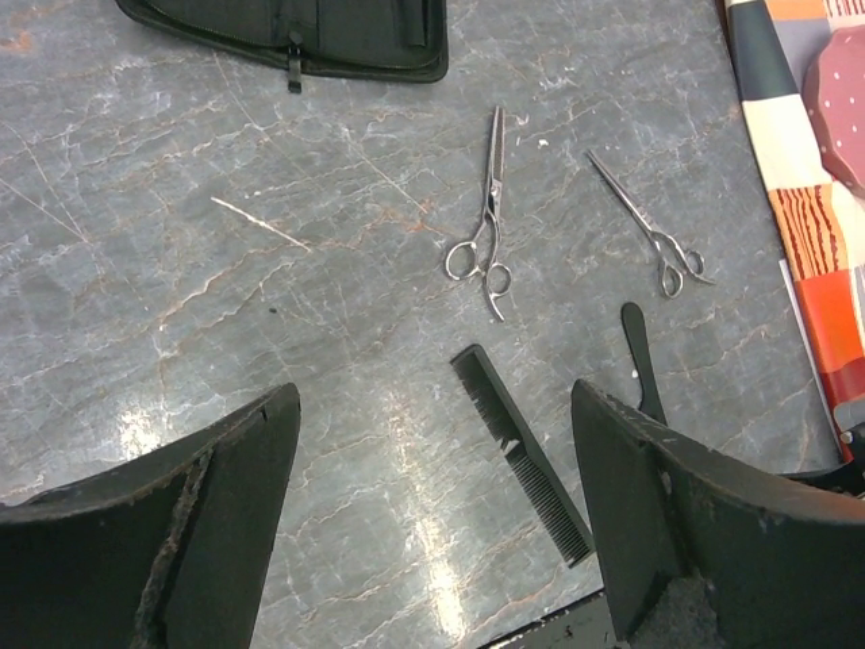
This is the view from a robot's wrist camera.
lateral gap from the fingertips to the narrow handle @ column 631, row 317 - 0.16m to the right.
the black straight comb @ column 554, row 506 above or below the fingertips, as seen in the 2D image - Below.
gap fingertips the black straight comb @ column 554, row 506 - 0.29m.
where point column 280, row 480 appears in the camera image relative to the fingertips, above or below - Below.
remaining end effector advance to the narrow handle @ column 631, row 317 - 0.21m.
